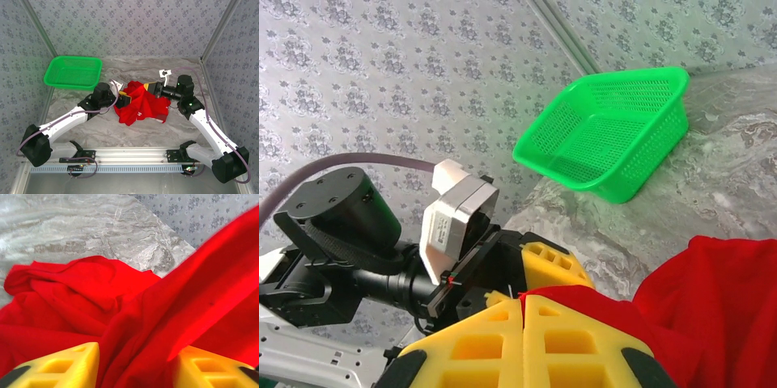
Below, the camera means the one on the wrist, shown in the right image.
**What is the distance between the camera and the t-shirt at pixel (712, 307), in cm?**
The depth is 30 cm.

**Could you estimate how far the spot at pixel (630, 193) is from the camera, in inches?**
Approximately 21 in.

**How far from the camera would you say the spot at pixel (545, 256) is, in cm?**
It's 24 cm away.

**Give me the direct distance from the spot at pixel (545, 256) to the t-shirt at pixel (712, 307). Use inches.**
Roughly 7 in.

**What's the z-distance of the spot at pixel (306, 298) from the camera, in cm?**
Close to 26 cm.

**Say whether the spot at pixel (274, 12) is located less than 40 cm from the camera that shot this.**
No

